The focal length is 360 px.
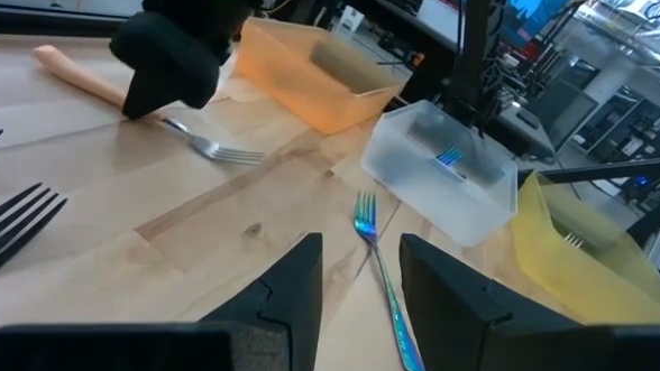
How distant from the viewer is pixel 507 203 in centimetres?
44.2

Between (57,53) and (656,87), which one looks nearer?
(57,53)

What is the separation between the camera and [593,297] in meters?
0.412

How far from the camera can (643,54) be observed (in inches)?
145.43

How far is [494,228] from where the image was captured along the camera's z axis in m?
0.396

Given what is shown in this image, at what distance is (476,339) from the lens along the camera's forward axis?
6.3 cm

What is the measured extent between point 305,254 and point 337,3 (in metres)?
1.245

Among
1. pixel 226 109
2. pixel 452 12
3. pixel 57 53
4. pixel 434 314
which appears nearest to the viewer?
pixel 434 314

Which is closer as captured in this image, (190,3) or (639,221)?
(190,3)

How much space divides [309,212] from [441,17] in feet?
3.005

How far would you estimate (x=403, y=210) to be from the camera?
1.372ft

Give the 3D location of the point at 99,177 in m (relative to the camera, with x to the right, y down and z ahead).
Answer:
(-0.154, -0.005, 0.241)

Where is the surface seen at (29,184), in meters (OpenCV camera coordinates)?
(-0.177, -0.001, 0.212)

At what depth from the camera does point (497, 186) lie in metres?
0.542

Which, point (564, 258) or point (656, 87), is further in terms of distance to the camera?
point (656, 87)

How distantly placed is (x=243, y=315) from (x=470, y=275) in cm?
4.8

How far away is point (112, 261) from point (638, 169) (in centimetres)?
70.6

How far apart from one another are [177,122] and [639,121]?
15.864 ft

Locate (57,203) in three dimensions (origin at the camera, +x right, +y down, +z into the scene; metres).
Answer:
(-0.159, 0.010, 0.211)

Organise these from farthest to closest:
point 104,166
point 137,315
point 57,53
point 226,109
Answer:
point 226,109 → point 57,53 → point 104,166 → point 137,315

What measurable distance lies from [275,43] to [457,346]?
44.3 centimetres

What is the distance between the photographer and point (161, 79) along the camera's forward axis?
217 mm

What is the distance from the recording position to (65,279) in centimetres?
18.1
